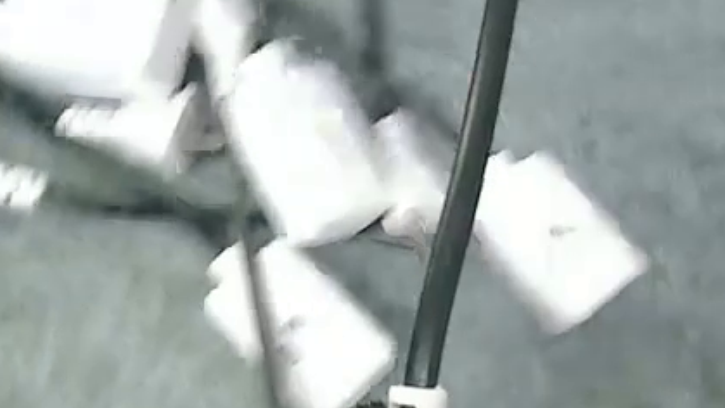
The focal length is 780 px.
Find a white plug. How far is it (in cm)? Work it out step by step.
Position in the image: (298, 128)
Opposite edges: (256, 53), (351, 235)
Apparent span = sqrt((351 - 256)**2 + (235 - 53)**2) = 205 px
Real span ~ 5.9 cm
Distance from the camera = focal length * real span / apparent span = 780 * 5.9 / 205 = 22.4 cm
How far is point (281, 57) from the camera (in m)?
0.230
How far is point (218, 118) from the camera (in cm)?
24.1
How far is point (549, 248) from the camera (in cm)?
23.3
